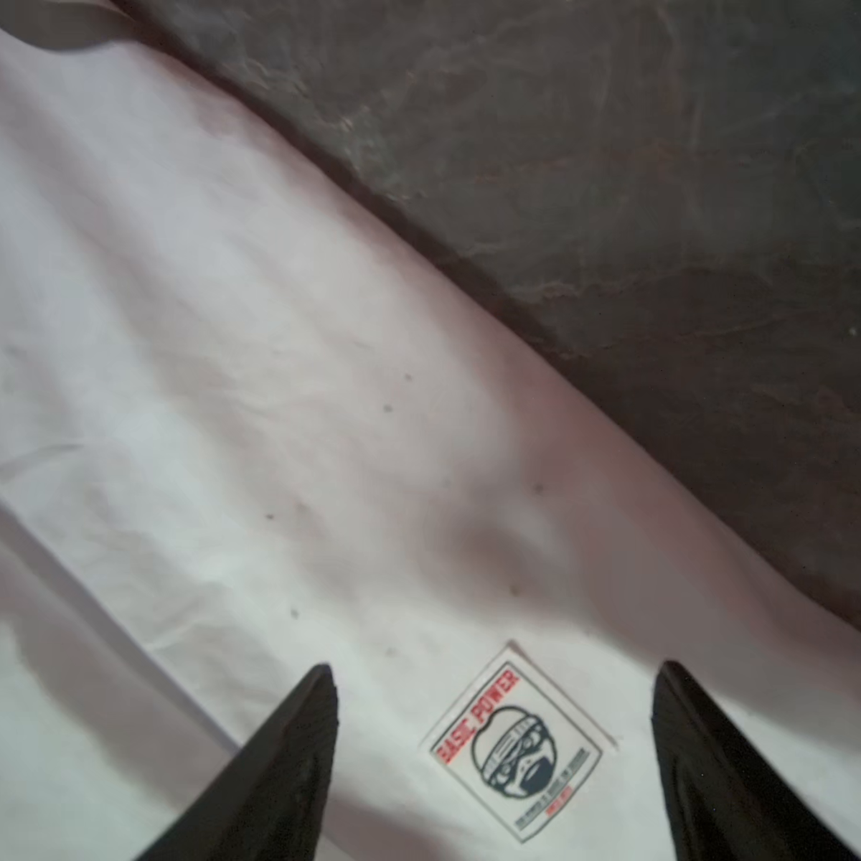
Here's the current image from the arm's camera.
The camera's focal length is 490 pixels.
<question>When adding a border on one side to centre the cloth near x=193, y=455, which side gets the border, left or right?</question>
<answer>left</answer>
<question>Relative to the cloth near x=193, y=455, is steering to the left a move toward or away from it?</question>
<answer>toward</answer>
